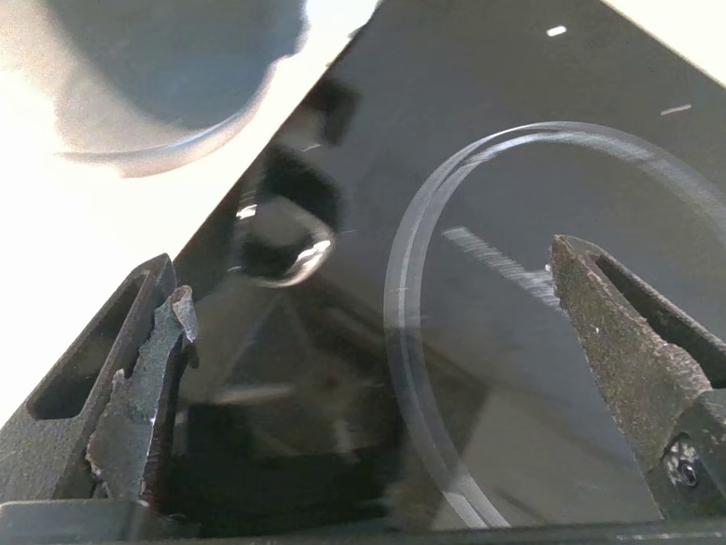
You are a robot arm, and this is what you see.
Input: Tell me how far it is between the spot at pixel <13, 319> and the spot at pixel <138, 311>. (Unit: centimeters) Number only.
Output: 4.7
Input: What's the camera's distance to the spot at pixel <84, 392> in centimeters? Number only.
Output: 7.5
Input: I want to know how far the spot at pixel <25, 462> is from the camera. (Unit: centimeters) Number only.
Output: 6.1
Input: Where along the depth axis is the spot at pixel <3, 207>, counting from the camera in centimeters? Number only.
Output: 11.5
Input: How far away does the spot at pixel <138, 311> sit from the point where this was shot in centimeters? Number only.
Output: 8.7
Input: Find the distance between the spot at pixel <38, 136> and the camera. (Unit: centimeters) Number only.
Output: 12.3
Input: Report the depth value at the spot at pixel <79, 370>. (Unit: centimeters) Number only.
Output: 7.6
